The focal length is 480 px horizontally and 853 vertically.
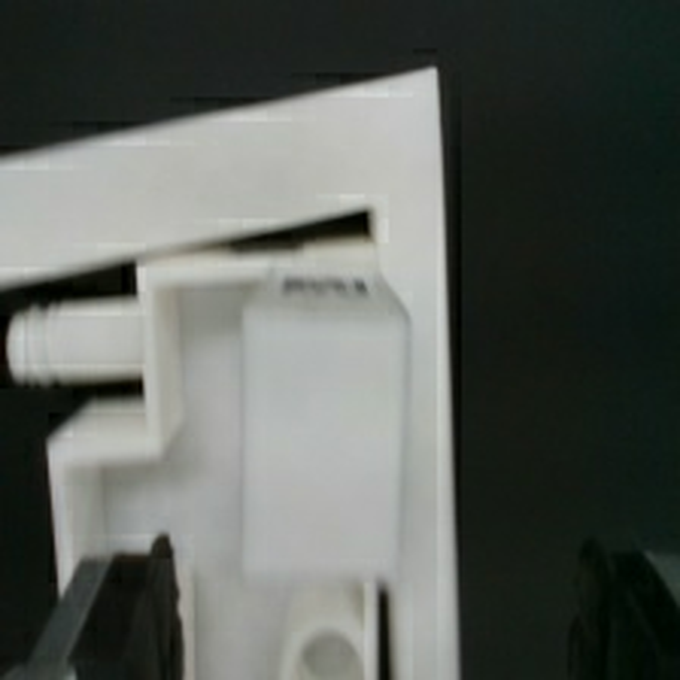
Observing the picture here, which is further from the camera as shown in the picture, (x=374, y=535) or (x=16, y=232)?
(x=16, y=232)

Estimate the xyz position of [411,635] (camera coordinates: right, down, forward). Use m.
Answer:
(0.022, 0.056, 0.158)

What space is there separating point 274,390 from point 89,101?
11.7cm

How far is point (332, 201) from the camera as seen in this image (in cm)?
14.5

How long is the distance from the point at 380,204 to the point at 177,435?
89mm

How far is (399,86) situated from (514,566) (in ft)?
0.38

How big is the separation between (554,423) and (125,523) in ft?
0.53

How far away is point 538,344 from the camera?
180 millimetres

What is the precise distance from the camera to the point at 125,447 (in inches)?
5.90

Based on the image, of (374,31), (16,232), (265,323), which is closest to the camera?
(265,323)

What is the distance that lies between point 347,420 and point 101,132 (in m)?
0.12

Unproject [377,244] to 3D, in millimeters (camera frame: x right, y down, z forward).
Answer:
(10, -16, 147)

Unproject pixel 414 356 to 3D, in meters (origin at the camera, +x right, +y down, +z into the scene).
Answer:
(0.021, 0.004, 0.148)

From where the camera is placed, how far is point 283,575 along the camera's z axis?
9.2 centimetres

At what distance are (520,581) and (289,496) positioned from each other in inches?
5.19

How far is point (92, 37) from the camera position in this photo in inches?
6.37

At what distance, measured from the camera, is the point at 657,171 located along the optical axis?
0.574 feet

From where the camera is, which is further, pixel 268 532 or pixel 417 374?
pixel 417 374

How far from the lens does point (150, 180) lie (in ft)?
0.47

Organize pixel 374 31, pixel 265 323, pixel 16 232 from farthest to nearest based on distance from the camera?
pixel 374 31
pixel 16 232
pixel 265 323

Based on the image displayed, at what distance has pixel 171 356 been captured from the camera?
0.539 feet

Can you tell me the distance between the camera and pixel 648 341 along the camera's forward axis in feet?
0.59

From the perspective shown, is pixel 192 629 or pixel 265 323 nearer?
pixel 265 323
